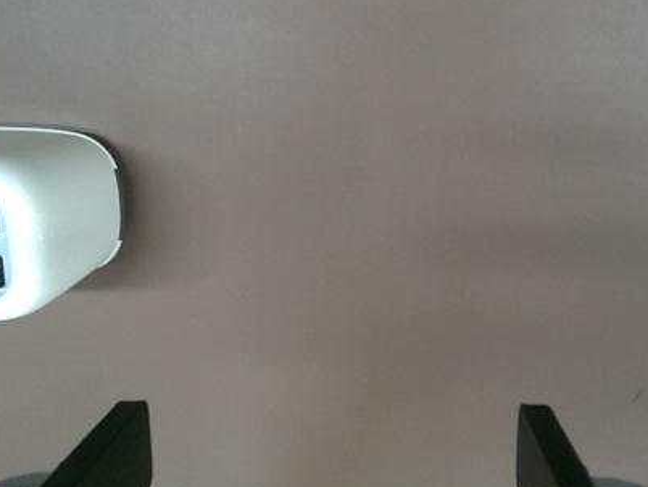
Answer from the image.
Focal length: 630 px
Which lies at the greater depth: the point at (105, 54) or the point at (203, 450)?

the point at (203, 450)

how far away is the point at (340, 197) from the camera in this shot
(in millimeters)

606 millimeters

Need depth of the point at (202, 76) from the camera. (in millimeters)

583 millimeters

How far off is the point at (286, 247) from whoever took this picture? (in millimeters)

623 millimeters

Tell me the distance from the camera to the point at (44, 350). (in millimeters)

667 millimeters

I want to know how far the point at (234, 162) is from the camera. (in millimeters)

603 millimeters

